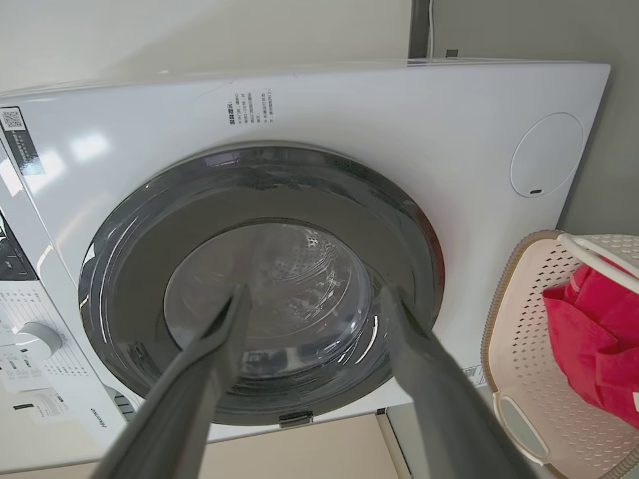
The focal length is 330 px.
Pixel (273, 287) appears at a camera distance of 49.9 centimetres.
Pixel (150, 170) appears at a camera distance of 33.8 centimetres.
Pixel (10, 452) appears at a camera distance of 94.5 centimetres.
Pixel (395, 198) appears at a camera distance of 36.5 centimetres.
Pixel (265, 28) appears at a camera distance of 60.8 centimetres.
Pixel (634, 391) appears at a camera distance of 34.3 centimetres.
